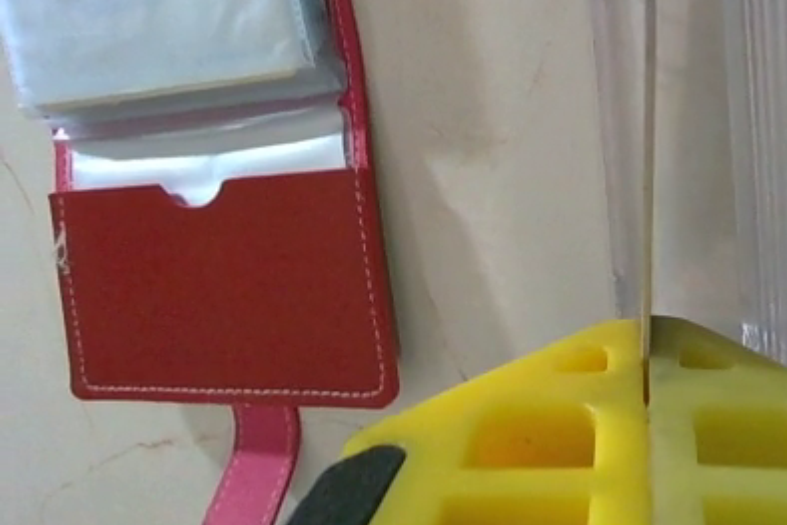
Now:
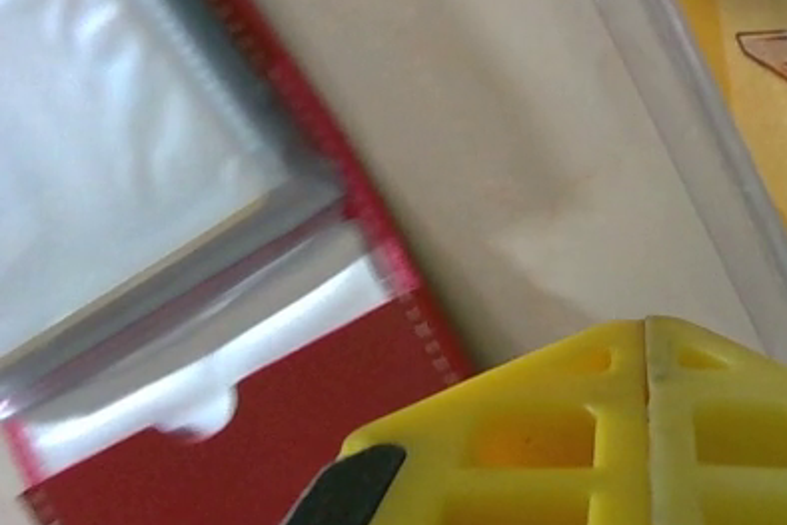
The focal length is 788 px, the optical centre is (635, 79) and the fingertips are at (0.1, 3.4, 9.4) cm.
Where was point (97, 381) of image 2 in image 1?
[134, 141]
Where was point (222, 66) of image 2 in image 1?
out of view
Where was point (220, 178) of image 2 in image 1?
[273, 47]
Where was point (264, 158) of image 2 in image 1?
[305, 47]
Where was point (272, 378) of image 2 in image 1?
[249, 186]
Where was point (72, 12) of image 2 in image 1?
out of view
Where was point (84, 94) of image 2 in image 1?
out of view
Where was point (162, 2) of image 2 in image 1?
out of view
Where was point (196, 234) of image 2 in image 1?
[243, 75]
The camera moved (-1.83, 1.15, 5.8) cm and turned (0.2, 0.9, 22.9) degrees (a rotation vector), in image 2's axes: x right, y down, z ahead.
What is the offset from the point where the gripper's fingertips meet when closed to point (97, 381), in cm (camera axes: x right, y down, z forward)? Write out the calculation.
Match in image 1: (134, 141)
Lens distortion: small
With the camera's turn undone = (134, 141) rotated by (-0.2, -0.9, -22.9) degrees = (181, 339)
Parallax in x = 181 - 97 = 84 px
Pixels from centre = 181 - 635 = -454 px
Depth = (focal length * move right - pixels from centre * move ahead) / parallax = (788 * (-1.83) - (-454) * 5.8) / 84 = (-1442.04 - (-2633.2)) / 84 = 1191.16 / 84 = 14.2 cm
Right of the camera = (x - centre x) * depth / focal length = (97 - 635) * 14.2 / 788 = -9.7 cm
Down from the camera = (y - centre y) * depth / focal length = (381 - 79) * 14.2 / 788 = 5.4 cm
From the fingertips = (right, down, depth) - fingertips = (-9.7, 5.4, 14.2) - (0.1, 3.4, 9.4) = (-9.8, 2.0, 4.8) cm
Between the fingers? no
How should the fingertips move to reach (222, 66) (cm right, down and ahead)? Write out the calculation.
Match in image 1: out of view, so can't triangulate
Depth by eye ≈ 11.7 cm
Right of the camera = (x - centre x) * depth / focal length = (222 - 635) * 11.7 / 788 = -6.1 cm
Down from the camera = (y - centre y) * depth / focal length = (66 - 79) * 11.7 / 788 = -0.2 cm
From the fingertips = (right, down, depth) - fingertips = (-6.1, -0.2, 11.7) - (0.1, 3.4, 9.4) = (-6.2, -3.6, 2.3) cm
Between the fingers? no
